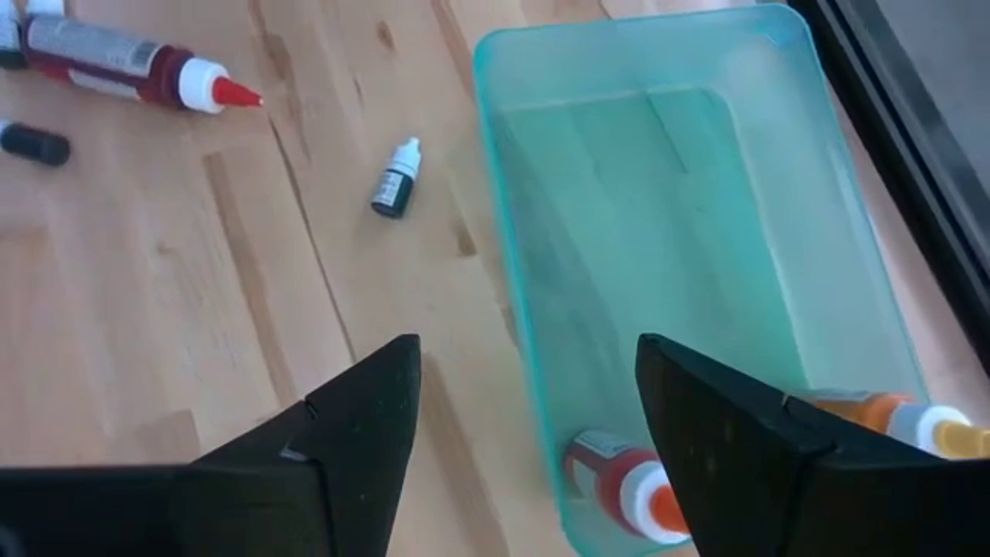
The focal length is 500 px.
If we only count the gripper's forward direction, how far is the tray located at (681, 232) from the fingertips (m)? 0.210
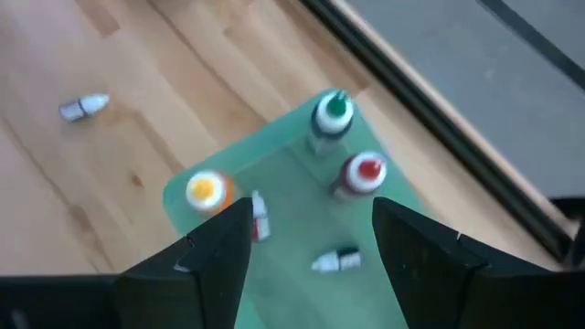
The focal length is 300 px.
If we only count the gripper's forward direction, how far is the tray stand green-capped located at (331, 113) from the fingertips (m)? 0.135
